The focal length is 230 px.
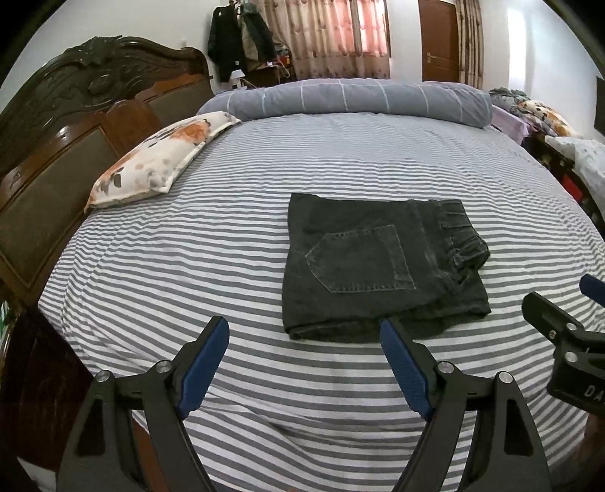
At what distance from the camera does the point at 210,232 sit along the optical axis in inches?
16.16

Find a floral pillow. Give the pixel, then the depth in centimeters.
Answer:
[159, 159], 52.2 centimeters

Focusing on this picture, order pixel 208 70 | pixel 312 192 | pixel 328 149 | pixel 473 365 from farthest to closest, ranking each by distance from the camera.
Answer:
pixel 208 70 → pixel 328 149 → pixel 312 192 → pixel 473 365

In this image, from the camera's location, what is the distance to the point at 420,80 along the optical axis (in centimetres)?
241.5

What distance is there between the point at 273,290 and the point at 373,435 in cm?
23.0

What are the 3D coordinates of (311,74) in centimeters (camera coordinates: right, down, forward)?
(10.8, -264.3, 263.7)

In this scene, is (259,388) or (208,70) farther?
(208,70)

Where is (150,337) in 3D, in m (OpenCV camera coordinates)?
(-0.234, 0.124, 0.283)

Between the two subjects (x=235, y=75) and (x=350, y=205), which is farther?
(x=235, y=75)

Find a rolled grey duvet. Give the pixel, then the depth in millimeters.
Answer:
(348,98), 877 millimeters

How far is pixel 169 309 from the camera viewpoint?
0.312 meters

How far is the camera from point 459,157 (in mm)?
552

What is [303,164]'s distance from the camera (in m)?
0.552

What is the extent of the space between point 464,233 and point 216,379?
1.303 ft

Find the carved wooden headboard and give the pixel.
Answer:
[76, 125]

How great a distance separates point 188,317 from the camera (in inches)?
11.93

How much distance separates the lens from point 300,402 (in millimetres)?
225

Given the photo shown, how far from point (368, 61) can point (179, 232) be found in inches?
137.63

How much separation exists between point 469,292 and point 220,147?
847 mm

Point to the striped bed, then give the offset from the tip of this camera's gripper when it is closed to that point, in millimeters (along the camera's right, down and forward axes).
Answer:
(227, 242), offset (-132, -58, 257)

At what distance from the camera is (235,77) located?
5.399ft
